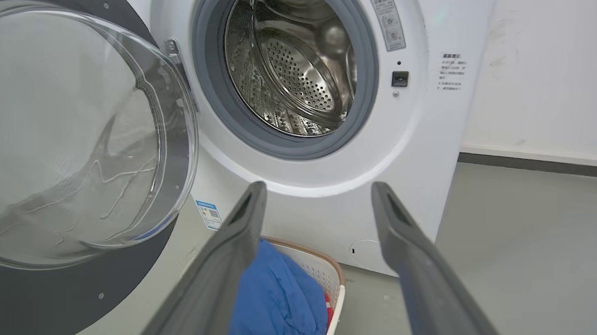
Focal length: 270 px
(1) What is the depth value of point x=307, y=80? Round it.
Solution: Around 0.85 meters.
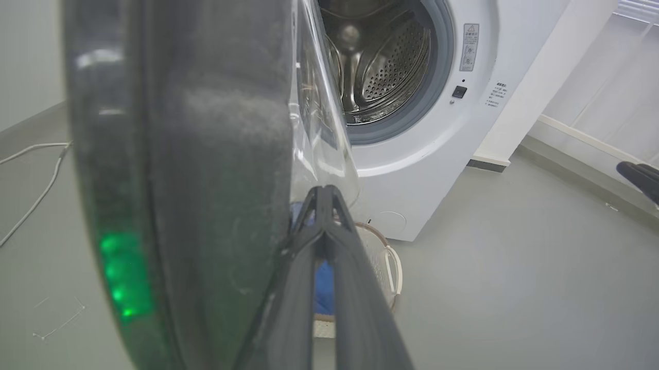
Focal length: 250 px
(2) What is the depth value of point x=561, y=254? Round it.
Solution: Around 0.92 meters.
